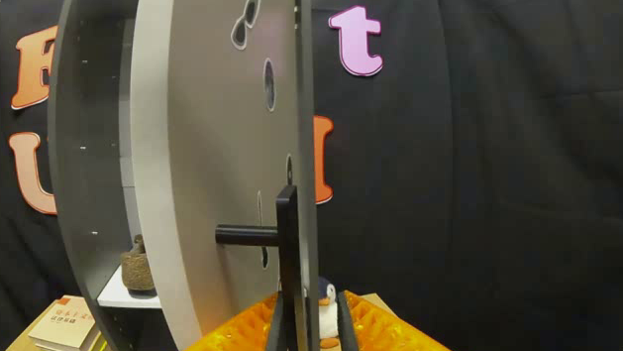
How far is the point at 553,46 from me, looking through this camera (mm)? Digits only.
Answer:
603
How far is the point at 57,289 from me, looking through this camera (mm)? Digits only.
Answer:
736
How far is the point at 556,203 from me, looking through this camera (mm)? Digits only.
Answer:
678
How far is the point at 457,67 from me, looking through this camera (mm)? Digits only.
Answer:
908
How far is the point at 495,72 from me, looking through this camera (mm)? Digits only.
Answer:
791
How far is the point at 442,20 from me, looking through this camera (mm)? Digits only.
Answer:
913
